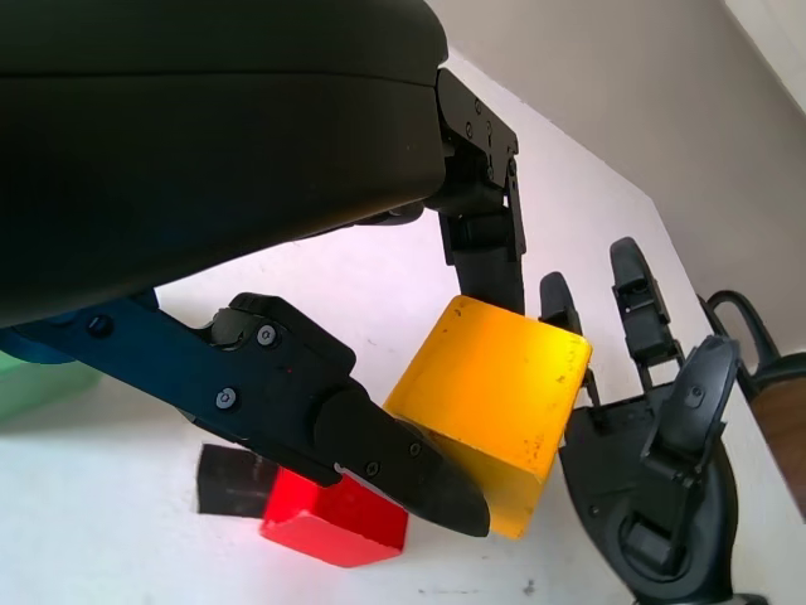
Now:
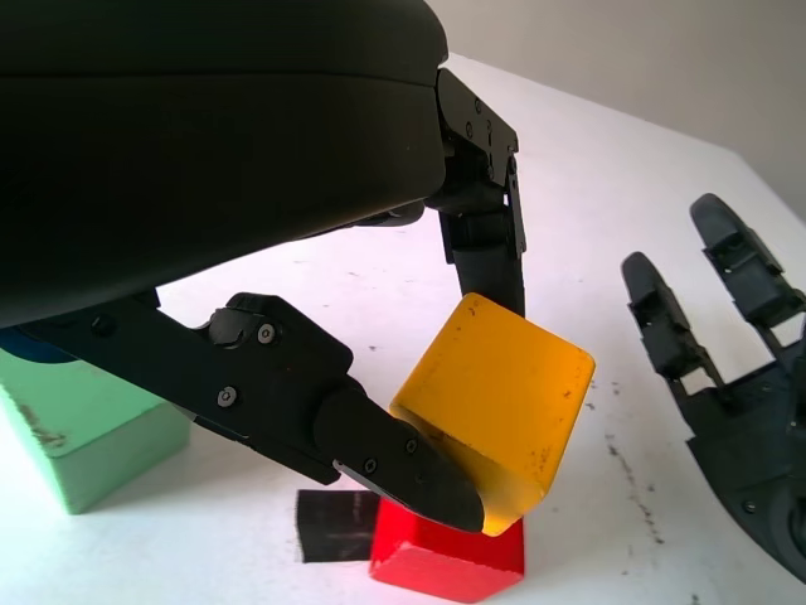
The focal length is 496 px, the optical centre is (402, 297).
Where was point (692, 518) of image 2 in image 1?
[547, 517]
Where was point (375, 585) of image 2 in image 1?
[263, 541]
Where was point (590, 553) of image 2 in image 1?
[458, 537]
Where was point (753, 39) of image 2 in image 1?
[693, 105]
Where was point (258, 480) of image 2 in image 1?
[164, 428]
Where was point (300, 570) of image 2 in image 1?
[193, 520]
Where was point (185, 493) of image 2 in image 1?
[87, 430]
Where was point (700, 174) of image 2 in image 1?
[617, 213]
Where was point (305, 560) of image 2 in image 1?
[200, 511]
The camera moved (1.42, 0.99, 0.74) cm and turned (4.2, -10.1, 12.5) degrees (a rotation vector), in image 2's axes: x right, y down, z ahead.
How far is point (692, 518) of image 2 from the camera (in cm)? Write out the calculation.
Same point in image 1: (547, 517)
Lens distortion: small
Without the rotation = (547, 517) rotated by (-4.2, 10.1, -12.5) degrees = (710, 530)
Disparity in x = 710 − 692 = 18 px
Pixels from centre = 710 − 402 = 308 px
Depth = (focal length × move right − pixels from centre × move ahead) / disparity = (496 × 1.42 − 308 × 0.74) / 18 = (704.32 − 227.92) / 18 = 476.4 / 18 = 26.5 cm
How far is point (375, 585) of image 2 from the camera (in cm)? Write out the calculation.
Same point in image 1: (263, 541)
Lens distortion: small
Without the rotation = (263, 541) rotated by (-4.2, 10.1, -12.5) degrees = (410, 597)
Disparity in x = 410 − 375 = 35 px
Pixels from centre = 410 − 402 = 8 px
Depth = (focal length × move right − pixels from centre × move ahead) / disparity = (496 × 1.42 − 8 × 0.74) / 35 = (704.32 − 5.92) / 35 = 698.4 / 35 = 20.0 cm
